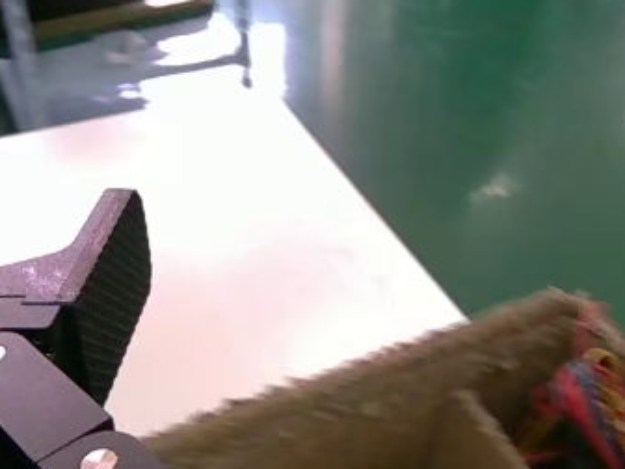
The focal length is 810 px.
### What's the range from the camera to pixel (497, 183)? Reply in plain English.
Pixel (497, 183) lies at roughly 200.1 centimetres from the camera.

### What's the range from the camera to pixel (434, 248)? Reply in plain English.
Pixel (434, 248) lies at roughly 181.5 centimetres from the camera.

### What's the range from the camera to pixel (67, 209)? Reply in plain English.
Pixel (67, 209) lies at roughly 96.9 centimetres from the camera.

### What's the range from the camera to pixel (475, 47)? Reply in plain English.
Pixel (475, 47) lies at roughly 254.1 centimetres from the camera.

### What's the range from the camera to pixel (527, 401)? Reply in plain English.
Pixel (527, 401) lies at roughly 47.1 centimetres from the camera.

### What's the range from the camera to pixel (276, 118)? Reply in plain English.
Pixel (276, 118) lies at roughly 111.5 centimetres from the camera.

